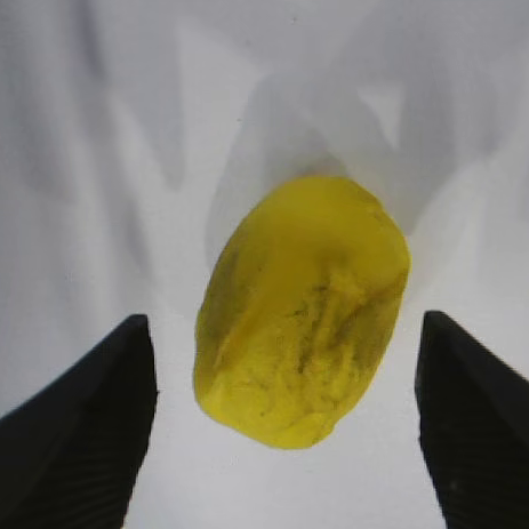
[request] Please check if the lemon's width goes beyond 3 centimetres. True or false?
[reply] true
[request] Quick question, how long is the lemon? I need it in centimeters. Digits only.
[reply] 7.1
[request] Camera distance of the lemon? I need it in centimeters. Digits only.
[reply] 12.5
